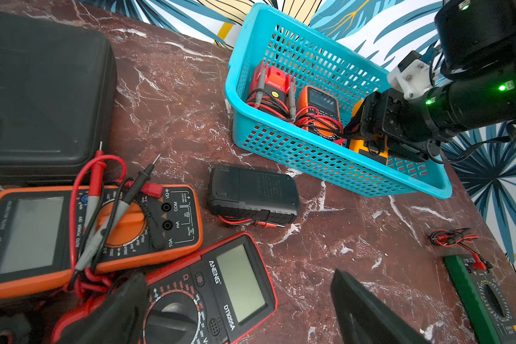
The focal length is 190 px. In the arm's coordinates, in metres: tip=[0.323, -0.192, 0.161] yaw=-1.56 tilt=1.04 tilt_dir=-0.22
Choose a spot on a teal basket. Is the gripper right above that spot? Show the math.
Teal basket: at (276, 39)
Spot straight below the gripper: (198, 285)
Gap right in the image ≈ 0.098 m
Gap up in the image ≈ 0.386 m
Image right, in the arm's axes = (cos(yaw), sin(yaw)) = (cos(-1.56), sin(-1.56)) = (0.011, -1.000)
Image up, in the arm's axes = (-sin(yaw), cos(yaw)) = (1.000, 0.011)
Move = gap right × image right + gap up × image up = 0.098 × (0.011, -1.000) + 0.386 × (1.000, 0.011) = (0.387, -0.094) m
Target = tip + move = (0.323, -0.192) + (0.387, -0.094) = (0.710, -0.286) m
Distance to move = √(0.387² + (-0.094)²) = 0.398 m
Lined up (within 0.02 m)? 0.398 ≥ 0.02, so no
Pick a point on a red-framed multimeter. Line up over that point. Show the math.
Red-framed multimeter: at (213, 297)
Spot straight below the gripper: (198, 285)
Gap right in the image ≈ 0.016 m
Gap up in the image ≈ -0.010 m
Image right, in the arm's axes = (cos(yaw), sin(yaw)) = (cos(-1.56), sin(-1.56)) = (0.011, -1.000)
Image up, in the arm's axes = (-sin(yaw), cos(yaw)) = (1.000, 0.011)
Move = gap right × image right + gap up × image up = 0.016 × (0.011, -1.000) + (-0.010) × (1.000, 0.011) = (-0.010, -0.016) m
Target = tip + move = (0.323, -0.192) + (-0.010, -0.016) = (0.313, -0.208) m
Distance to move = √((-0.010)² + (-0.016)²) = 0.019 m
Lined up to begin with (within 0.02 m)? 0.019 < 0.02, so yes
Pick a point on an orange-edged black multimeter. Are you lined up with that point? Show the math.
Orange-edged black multimeter: at (20, 262)
Spot straight below the gripper: (198, 285)
Gap right in the image ≈ -0.138 m
Gap up in the image ≈ 0.013 m
Image right, in the arm's axes = (cos(yaw), sin(yaw)) = (cos(-1.56), sin(-1.56)) = (0.011, -1.000)
Image up, in the arm's axes = (-sin(yaw), cos(yaw)) = (1.000, 0.011)
Move = gap right × image right + gap up × image up = -0.138 × (0.011, -1.000) + 0.013 × (1.000, 0.011) = (0.011, 0.138) m
Target = tip + move = (0.323, -0.192) + (0.011, 0.138) = (0.334, -0.054) m
Distance to move = √(0.011² + 0.138²) = 0.138 m
Lined up (within 0.02 m)? 0.138 ≥ 0.02, so no
